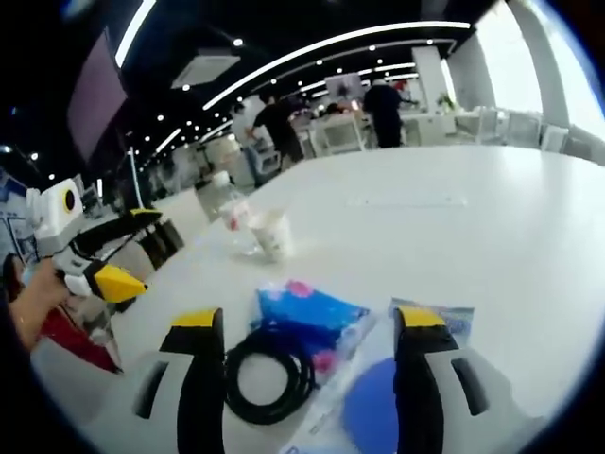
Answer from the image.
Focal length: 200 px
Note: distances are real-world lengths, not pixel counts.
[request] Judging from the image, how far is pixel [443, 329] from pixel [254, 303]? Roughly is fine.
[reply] Best guess: 0.27 m.
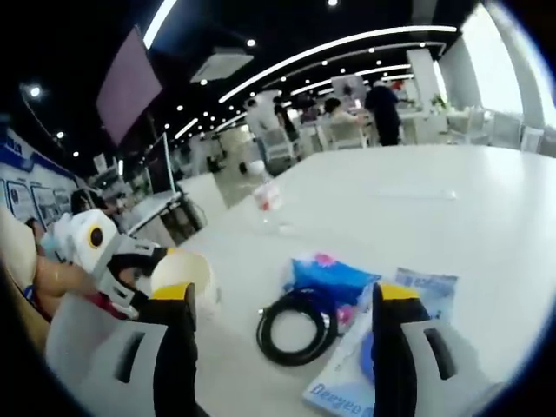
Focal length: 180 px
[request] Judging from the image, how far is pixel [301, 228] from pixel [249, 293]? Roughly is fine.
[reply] Best guess: 0.20 m.
